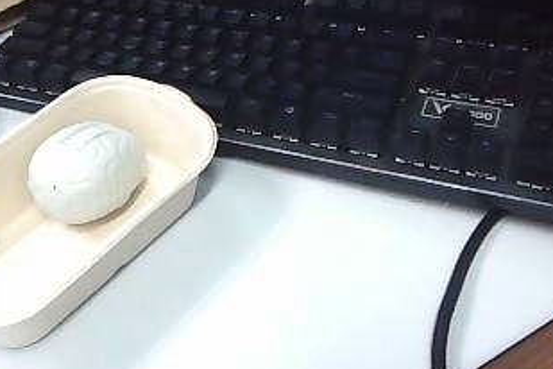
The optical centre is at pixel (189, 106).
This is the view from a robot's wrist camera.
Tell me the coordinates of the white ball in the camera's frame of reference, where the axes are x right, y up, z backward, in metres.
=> (-0.059, -0.036, -0.455)
